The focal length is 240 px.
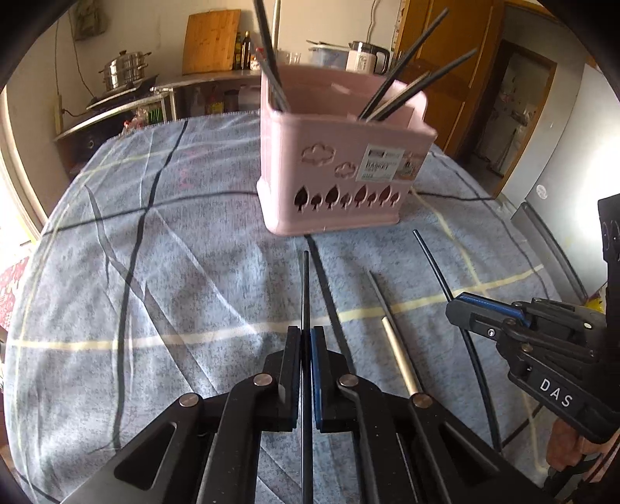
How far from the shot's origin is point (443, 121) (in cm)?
121.5

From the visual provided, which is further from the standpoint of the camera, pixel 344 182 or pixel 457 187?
pixel 457 187

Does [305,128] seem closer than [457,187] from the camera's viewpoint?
Yes

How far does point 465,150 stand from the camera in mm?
2333

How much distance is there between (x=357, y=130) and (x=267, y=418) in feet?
0.578

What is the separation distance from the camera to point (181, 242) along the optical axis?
189 millimetres

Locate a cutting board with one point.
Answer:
(211, 40)

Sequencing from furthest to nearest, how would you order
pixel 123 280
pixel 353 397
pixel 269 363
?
pixel 123 280 → pixel 269 363 → pixel 353 397

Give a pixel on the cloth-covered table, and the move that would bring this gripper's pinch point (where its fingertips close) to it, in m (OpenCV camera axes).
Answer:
[155, 271], offset (-0.125, -0.035, 0.038)

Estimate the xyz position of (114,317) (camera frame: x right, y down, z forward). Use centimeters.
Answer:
(-15.1, 3.6, 13.9)

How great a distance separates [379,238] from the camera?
224 millimetres

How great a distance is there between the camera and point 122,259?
170 millimetres

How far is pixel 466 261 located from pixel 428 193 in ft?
0.407

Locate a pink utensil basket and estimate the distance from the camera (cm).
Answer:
[333,162], 16.7 cm

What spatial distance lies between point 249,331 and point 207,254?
7.7 centimetres

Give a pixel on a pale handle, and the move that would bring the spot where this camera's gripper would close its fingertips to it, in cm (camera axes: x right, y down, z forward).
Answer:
[395,341], offset (6.5, 1.6, 3.0)

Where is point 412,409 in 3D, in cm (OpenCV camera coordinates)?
(3.4, 4.4, 6.2)

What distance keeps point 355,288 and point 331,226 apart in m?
0.068

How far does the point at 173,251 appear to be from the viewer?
0.599 feet

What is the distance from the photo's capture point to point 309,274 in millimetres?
184

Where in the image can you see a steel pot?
[123, 72]

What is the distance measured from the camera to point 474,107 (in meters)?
1.104

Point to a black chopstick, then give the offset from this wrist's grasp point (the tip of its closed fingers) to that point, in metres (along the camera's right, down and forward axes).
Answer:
(305, 287), offset (-0.001, -0.023, 0.043)
